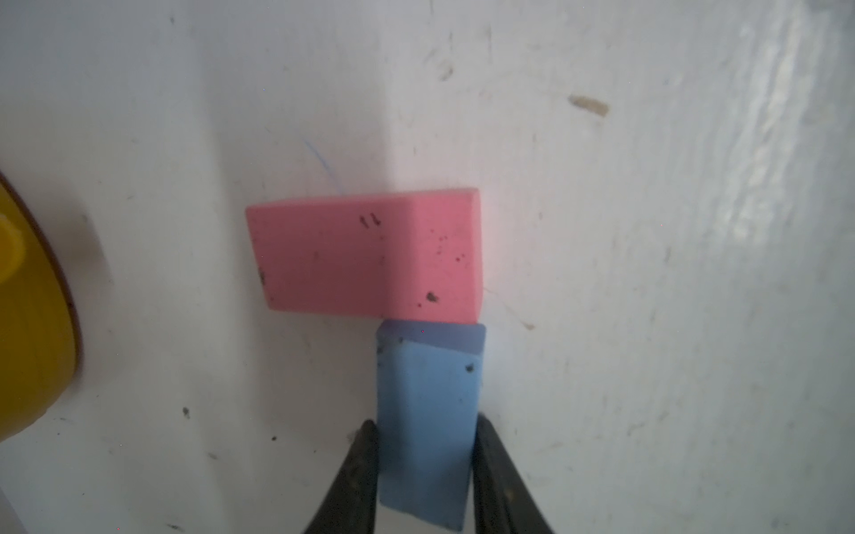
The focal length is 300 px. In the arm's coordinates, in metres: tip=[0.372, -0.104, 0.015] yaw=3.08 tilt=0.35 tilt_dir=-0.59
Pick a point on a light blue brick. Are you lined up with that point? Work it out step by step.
Light blue brick: at (428, 379)
Going straight down, the gripper lands at: (425, 430)
Error right in the image ≈ 0.004 m
Error up in the image ≈ 0.027 m
Image right, in the arm's axes = (cos(yaw), sin(yaw)) = (cos(3.08), sin(3.08)) = (-0.998, 0.062)
Image up, in the arm's axes = (-sin(yaw), cos(yaw)) = (-0.062, -0.998)
Move = error right * image right + error up * image up = 0.004 * (-0.998, 0.062) + 0.027 * (-0.062, -0.998) = (-0.006, -0.027) m
New position = tip + move = (0.372, -0.104) + (-0.006, -0.027) = (0.366, -0.131) m
Distance to move = sqrt((-0.006)^2 + (-0.027)^2) = 0.028 m
Lined up (within 0.02 m)? 0.028 >= 0.02, so no
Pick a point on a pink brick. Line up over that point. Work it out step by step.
Pink brick: at (366, 254)
Going straight down, the gripper lands at: (425, 430)
Error right in the image ≈ -0.011 m
Error up in the image ≈ 0.056 m
Image right, in the arm's axes = (cos(yaw), sin(yaw)) = (cos(3.08), sin(3.08)) = (-0.998, 0.062)
Image up, in the arm's axes = (-sin(yaw), cos(yaw)) = (-0.062, -0.998)
Move = error right * image right + error up * image up = -0.011 * (-0.998, 0.062) + 0.056 * (-0.062, -0.998) = (0.008, -0.057) m
New position = tip + move = (0.372, -0.104) + (0.008, -0.057) = (0.380, -0.161) m
Distance to move = sqrt(0.008^2 + (-0.057)^2) = 0.058 m
Lined up before the move (within 0.02 m)? 0.058 >= 0.02, so no
